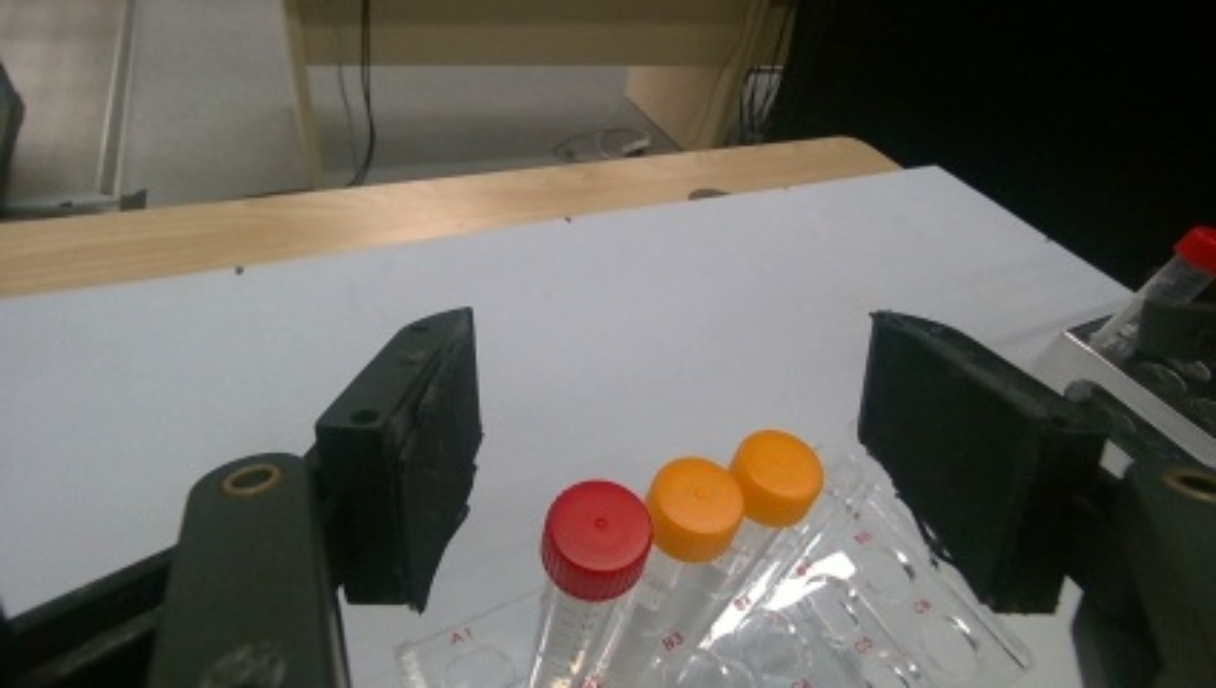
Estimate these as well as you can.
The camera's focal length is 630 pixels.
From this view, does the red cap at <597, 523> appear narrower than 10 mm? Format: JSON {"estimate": false}
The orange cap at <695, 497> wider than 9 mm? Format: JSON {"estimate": true}
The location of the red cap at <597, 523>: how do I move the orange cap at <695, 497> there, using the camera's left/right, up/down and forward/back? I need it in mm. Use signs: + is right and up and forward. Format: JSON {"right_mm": -21, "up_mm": -1, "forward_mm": -15}
